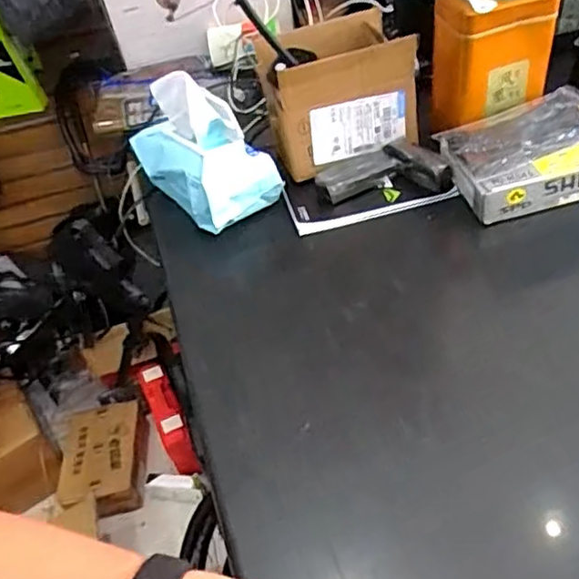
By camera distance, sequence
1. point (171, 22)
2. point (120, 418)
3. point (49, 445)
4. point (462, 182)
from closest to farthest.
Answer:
point (462, 182) → point (171, 22) → point (49, 445) → point (120, 418)

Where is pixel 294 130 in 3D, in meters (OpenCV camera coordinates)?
(0.007, -0.202, 0.800)

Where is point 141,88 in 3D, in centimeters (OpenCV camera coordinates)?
(-23.2, -31.6, 100.1)

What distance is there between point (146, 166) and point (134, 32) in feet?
1.314

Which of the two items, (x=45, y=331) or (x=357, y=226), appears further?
(x=45, y=331)

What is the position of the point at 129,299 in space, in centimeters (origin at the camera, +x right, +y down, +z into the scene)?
(-37.3, 2.2, 150.5)

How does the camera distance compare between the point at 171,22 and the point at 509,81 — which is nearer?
the point at 509,81

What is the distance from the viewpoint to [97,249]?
145.8cm

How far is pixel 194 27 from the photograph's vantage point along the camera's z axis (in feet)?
3.655

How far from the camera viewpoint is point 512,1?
29.01 inches

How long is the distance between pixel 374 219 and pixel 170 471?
0.967 metres

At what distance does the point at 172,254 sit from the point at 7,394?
848mm

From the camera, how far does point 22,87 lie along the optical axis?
1.165 meters

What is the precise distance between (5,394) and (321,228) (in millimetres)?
1016

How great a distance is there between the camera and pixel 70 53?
129.9cm

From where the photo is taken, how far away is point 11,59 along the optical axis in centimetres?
111.3

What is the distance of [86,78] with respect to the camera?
1.391 metres

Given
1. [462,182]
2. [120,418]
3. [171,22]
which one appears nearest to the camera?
[462,182]

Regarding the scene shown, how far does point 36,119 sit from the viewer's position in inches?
55.16

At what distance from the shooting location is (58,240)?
1552 millimetres

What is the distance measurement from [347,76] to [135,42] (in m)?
0.549

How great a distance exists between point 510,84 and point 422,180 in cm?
17.1
